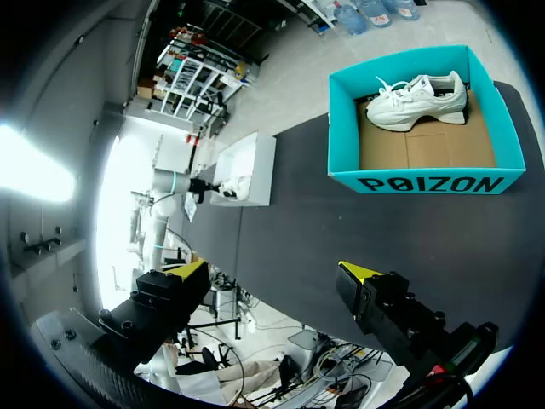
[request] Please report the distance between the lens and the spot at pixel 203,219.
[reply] 1.257 meters
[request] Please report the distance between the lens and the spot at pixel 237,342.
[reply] 1.949 meters
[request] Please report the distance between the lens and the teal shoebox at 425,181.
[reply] 0.233 meters
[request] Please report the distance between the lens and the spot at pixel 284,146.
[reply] 0.694 meters
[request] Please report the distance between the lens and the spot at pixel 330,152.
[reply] 0.345 meters
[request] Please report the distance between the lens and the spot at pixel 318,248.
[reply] 0.506 meters
